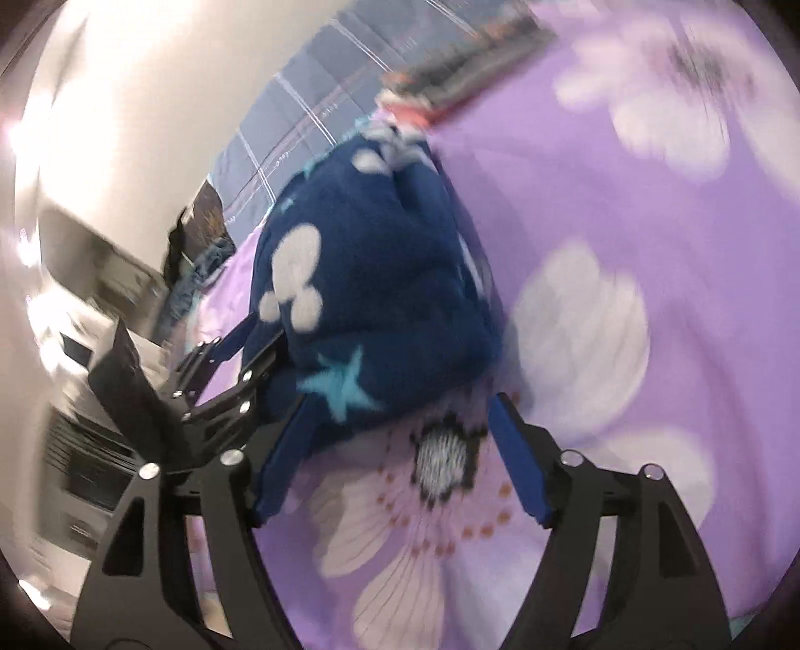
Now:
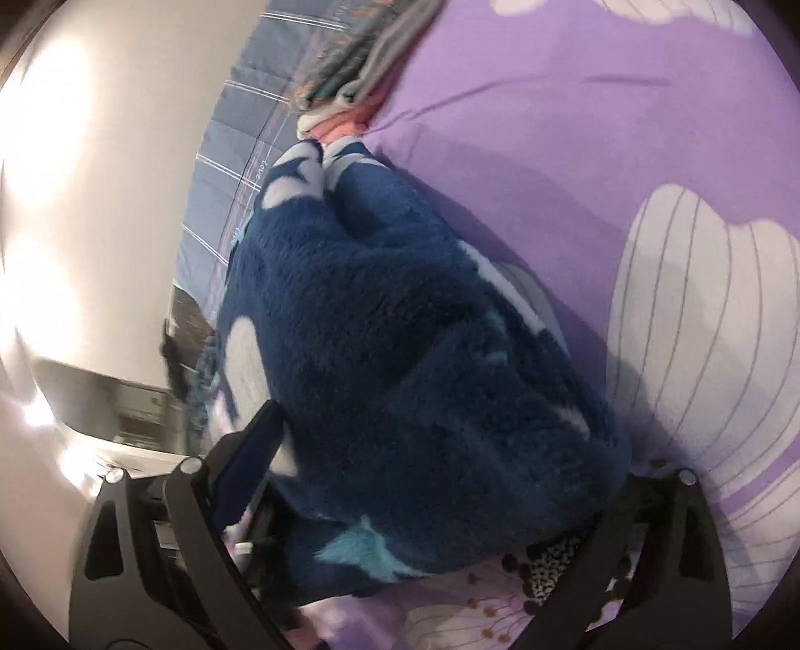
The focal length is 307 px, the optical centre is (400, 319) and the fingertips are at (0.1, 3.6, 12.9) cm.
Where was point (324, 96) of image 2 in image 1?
[413, 90]
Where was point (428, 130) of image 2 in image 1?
[474, 159]
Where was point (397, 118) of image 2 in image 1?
[458, 137]
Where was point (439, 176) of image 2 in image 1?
[465, 190]
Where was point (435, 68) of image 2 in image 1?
[498, 114]
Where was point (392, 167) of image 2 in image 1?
[440, 172]
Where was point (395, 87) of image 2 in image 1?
[466, 108]
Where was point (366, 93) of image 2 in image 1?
[446, 107]
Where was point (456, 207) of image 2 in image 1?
[465, 213]
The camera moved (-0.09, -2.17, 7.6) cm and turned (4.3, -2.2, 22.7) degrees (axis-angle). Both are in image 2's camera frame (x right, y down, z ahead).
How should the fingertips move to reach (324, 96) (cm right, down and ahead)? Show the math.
Match in image 1: (413, 90)
Lens distortion: too large to triangulate
Depth ≈ 22.2 cm
Right of the camera ≈ -7.0 cm
Down from the camera ≈ -20.5 cm
Offset = (right, down, depth) - fingertips = (-7.0, -20.5, 22.2) - (0.1, 3.6, 12.9) = (-7.1, -24.1, 9.3) cm
Is that point where the fingertips would close? no
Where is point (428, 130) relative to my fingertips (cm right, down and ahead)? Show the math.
Match in image 1: (474, 159)
Lens distortion: too large to triangulate
Depth ≈ 15.0 cm
Right of the camera ≈ 1.6 cm
Down from the camera ≈ -10.7 cm
Offset = (right, down, depth) - fingertips = (1.6, -10.7, 15.0) - (0.1, 3.6, 12.9) = (1.5, -14.3, 2.1) cm
Is that point where the fingertips would close? no
